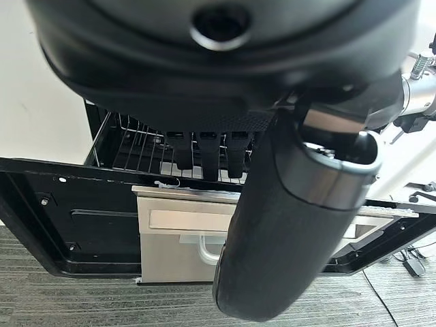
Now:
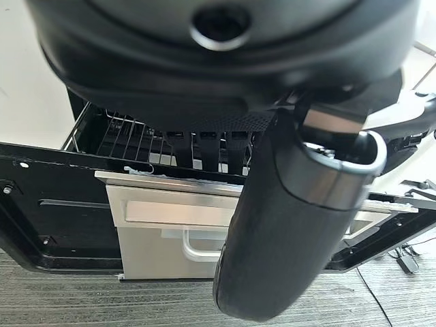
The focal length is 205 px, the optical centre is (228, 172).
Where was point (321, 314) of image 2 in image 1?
[328, 318]
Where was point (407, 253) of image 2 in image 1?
[413, 256]
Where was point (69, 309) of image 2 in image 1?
[82, 314]
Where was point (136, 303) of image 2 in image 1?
[147, 307]
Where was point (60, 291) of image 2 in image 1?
[74, 296]
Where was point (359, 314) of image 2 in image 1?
[366, 317]
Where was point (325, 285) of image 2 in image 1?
[332, 288]
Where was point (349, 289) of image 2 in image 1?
[356, 293]
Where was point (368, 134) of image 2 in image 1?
on the gripper
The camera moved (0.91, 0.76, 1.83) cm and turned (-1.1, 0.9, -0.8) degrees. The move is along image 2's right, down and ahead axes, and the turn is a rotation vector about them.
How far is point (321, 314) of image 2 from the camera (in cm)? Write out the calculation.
In image 1: (328, 318)
Lens distortion: small
Corrected for the turn = (328, 318) rotated by (1.1, -0.9, 0.8) degrees = (321, 312)
Parallax in y = 312 - 314 = -2 px, too small to triangulate
Depth ≈ 70.3 cm
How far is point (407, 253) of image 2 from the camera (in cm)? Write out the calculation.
In image 1: (413, 256)
Lens distortion: small
Corrected for the turn = (413, 256) rotated by (1.1, -0.9, 0.8) degrees = (405, 253)
Parallax in x = 405 - 407 = -2 px, too small to triangulate
Depth ≈ 100.6 cm
